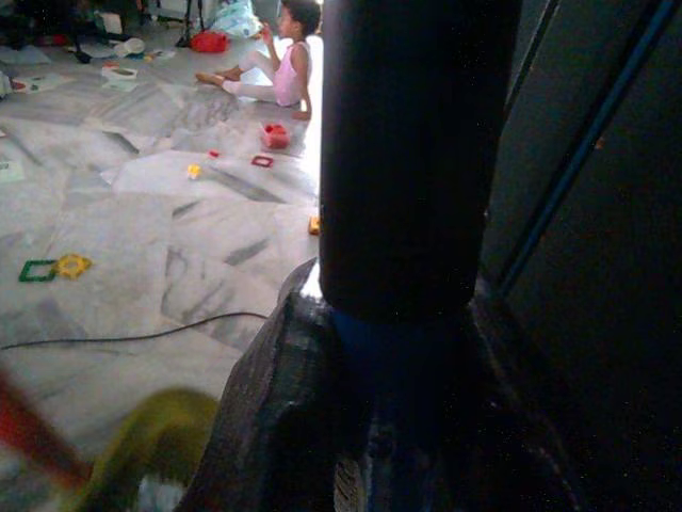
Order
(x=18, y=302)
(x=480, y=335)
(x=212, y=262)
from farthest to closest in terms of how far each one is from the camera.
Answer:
1. (x=212, y=262)
2. (x=18, y=302)
3. (x=480, y=335)

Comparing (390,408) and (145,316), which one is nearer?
(390,408)

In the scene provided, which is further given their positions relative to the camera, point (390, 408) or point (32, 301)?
point (32, 301)

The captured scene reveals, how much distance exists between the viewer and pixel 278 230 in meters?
1.311

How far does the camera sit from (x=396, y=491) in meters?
0.075

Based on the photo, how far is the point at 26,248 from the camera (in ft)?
3.584

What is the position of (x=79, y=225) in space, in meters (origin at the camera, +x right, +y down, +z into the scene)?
(-0.722, -0.066, 1.188)

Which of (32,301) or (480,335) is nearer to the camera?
(480,335)

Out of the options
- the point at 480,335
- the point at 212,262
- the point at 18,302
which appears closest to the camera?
the point at 480,335

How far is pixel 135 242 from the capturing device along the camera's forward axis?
3.845 ft

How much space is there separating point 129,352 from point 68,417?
0.156m

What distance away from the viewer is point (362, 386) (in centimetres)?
6.8

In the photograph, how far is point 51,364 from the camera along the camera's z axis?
0.869 meters

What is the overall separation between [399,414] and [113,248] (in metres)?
1.238

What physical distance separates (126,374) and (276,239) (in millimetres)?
548

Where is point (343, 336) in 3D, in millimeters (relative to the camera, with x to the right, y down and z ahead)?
(0, 13, 66)

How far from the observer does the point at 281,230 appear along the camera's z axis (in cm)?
131.4

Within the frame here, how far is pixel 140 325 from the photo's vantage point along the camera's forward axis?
0.970 metres

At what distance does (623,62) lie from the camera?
309 millimetres

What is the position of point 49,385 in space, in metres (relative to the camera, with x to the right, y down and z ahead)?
(-0.568, 0.262, 0.840)
